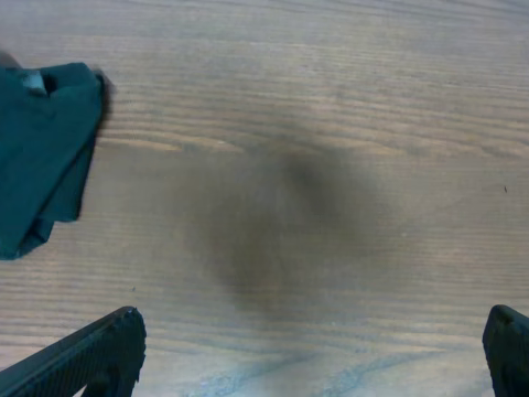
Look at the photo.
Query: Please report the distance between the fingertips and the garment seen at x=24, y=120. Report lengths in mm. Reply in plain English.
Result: Right now, the garment is 351 millimeters from the gripper tips.
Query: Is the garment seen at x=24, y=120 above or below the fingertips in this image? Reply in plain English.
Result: In the image, the garment seen at x=24, y=120 is above the fingertips.
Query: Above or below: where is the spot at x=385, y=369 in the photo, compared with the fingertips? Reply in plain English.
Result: In the photo, the spot at x=385, y=369 is below the fingertips.
